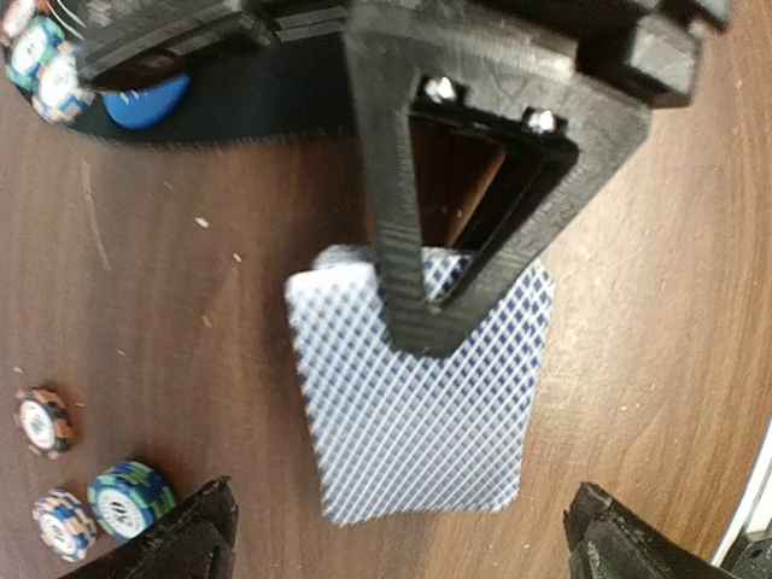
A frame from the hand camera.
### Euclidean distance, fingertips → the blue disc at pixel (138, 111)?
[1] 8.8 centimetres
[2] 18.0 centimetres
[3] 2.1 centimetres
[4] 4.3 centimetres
2

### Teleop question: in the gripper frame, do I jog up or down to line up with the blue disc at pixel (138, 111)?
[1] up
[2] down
1

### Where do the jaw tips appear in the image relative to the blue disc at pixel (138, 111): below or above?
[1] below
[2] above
1

